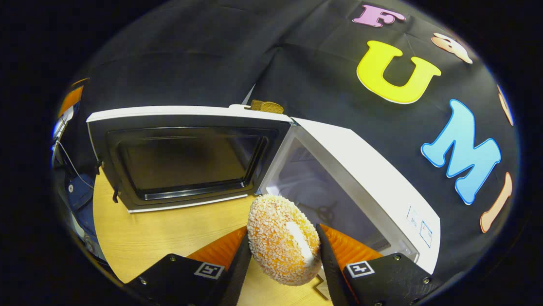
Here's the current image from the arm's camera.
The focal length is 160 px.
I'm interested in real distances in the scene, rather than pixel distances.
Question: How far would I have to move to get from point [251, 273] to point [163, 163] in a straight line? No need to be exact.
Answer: 28 centimetres

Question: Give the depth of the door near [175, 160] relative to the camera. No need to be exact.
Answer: 23 centimetres

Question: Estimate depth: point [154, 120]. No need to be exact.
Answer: 16 centimetres

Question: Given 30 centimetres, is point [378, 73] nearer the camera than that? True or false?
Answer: False

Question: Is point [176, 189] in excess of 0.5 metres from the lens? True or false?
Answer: False

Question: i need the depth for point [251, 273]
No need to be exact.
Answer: 22 centimetres

